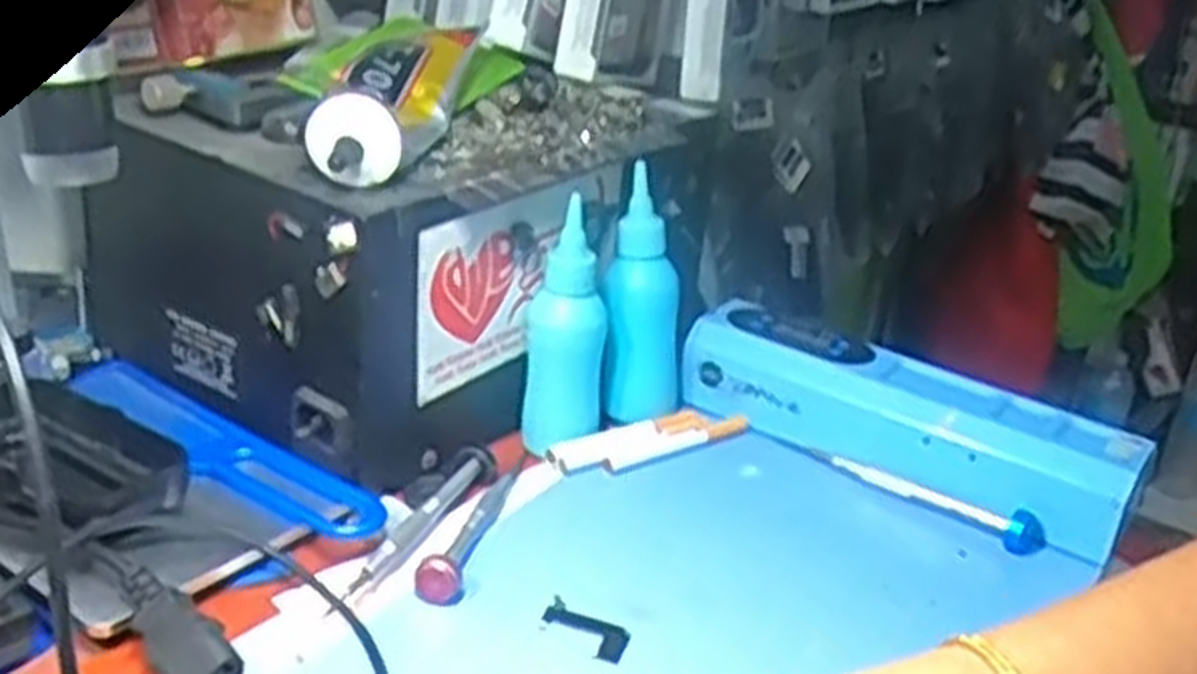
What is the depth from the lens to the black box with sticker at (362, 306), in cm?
60.2
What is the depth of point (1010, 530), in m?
0.55
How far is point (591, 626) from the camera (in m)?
0.46
